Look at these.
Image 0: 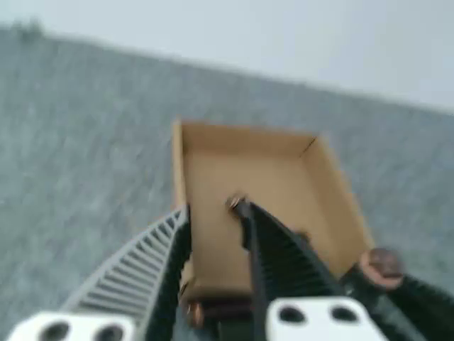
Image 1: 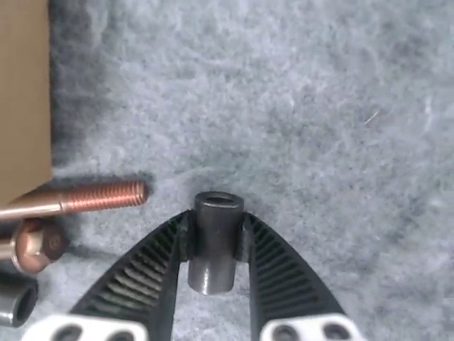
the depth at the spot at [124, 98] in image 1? 11.9 cm
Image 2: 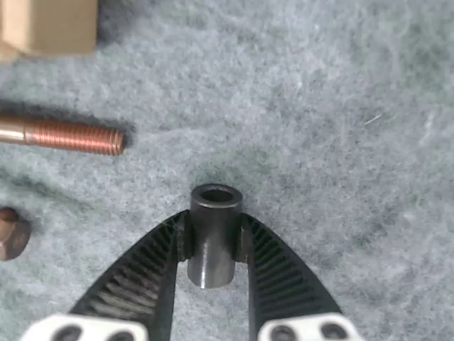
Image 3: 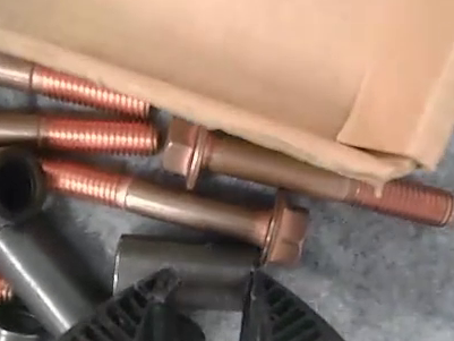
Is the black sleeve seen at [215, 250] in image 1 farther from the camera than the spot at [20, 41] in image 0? No
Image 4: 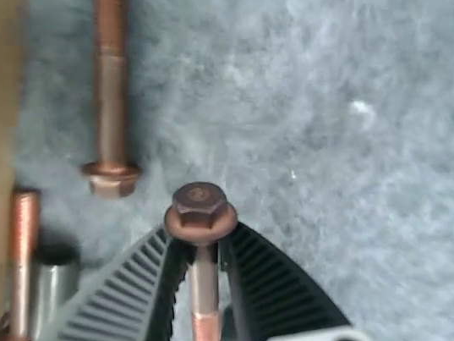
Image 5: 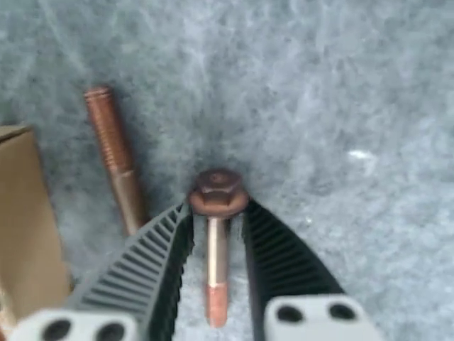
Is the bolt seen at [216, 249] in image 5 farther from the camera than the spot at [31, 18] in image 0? No
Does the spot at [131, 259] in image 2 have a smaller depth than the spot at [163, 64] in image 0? Yes
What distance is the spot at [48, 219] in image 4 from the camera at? 15.2 cm
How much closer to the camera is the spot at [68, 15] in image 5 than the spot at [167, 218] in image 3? 2.7 cm
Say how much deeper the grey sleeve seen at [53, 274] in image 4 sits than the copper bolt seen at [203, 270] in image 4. 2.5 cm
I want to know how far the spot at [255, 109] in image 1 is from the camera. 11.9 cm
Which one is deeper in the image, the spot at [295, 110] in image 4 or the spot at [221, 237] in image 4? The spot at [295, 110] in image 4
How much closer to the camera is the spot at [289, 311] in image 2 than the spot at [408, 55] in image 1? 3.2 cm
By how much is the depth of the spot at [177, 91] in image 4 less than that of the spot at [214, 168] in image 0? 16.4 cm
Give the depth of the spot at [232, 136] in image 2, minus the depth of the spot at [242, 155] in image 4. -2.1 cm
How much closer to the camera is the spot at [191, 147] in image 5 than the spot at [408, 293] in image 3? 2.2 cm
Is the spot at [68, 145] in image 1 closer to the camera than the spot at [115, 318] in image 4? No
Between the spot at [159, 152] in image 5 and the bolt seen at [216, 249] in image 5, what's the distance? 4.2 cm
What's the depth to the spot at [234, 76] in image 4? 13.0 cm
